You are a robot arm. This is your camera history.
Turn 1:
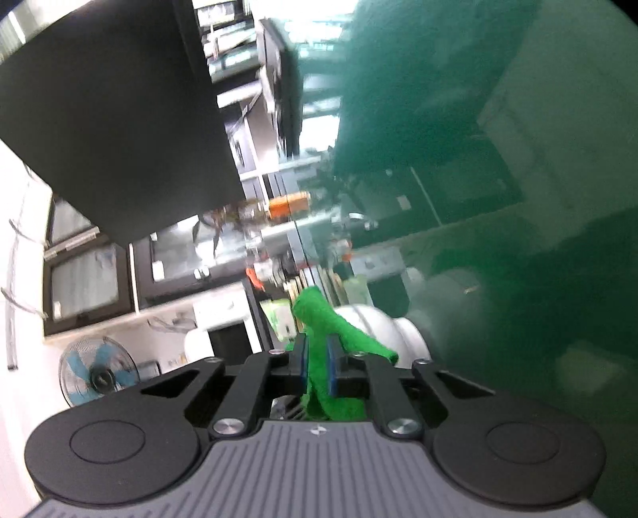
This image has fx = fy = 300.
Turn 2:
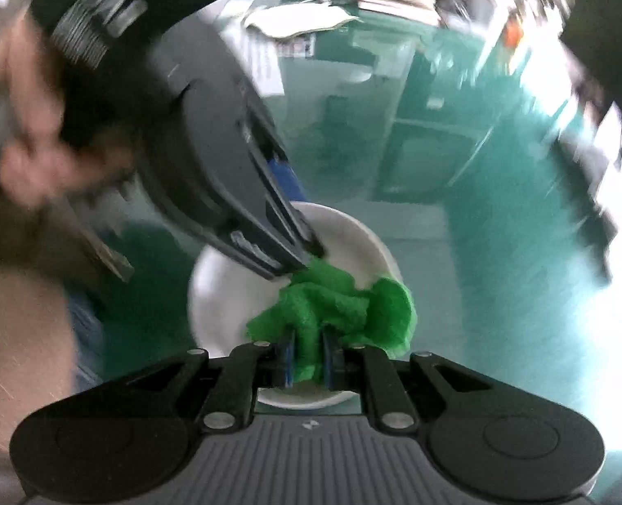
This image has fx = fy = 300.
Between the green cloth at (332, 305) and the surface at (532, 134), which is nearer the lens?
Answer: the green cloth at (332, 305)
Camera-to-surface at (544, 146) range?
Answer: 0.273 metres
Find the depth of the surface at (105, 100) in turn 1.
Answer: 0.278 metres
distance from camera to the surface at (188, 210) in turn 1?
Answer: 0.612 metres
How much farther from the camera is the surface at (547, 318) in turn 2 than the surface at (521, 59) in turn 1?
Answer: 0.137 metres
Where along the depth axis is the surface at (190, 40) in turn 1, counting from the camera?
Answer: 0.262 metres
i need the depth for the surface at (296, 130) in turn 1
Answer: 0.401 metres
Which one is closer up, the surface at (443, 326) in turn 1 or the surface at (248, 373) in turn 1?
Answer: the surface at (248, 373) in turn 1
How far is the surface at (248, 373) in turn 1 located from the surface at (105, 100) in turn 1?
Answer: 0.425 metres
